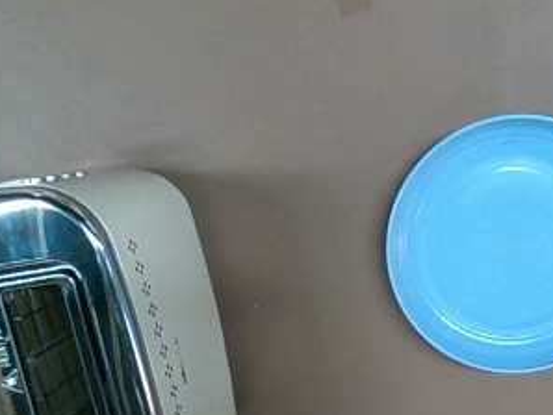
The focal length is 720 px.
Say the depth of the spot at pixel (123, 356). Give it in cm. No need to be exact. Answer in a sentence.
The spot at pixel (123, 356) sits 42 centimetres from the camera.
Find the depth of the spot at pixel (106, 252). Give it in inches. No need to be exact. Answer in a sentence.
The spot at pixel (106, 252) has a depth from the camera of 16 inches.
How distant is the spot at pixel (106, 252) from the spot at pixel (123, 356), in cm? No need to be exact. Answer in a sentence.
Measured in 3D, the distance from the spot at pixel (123, 356) to the spot at pixel (106, 252) is 6 centimetres.
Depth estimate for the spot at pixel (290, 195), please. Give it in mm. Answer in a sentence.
Along the camera's viewing axis, the spot at pixel (290, 195) is 573 millimetres out.
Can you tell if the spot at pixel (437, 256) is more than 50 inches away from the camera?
No
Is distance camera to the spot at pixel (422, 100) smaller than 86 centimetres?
Yes
